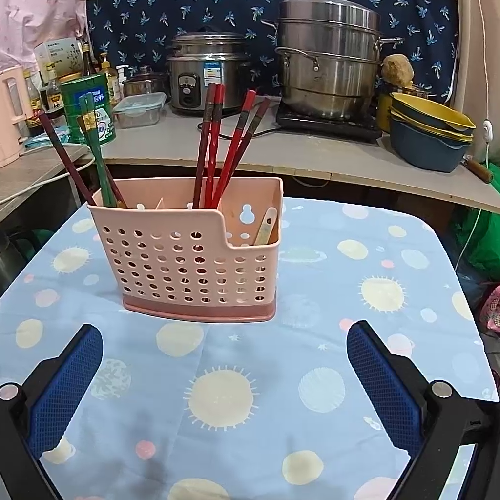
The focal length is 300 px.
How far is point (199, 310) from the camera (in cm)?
33.2
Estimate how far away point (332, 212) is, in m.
0.505
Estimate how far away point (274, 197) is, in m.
0.301
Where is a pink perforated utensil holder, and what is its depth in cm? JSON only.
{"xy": [178, 261], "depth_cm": 29.0}
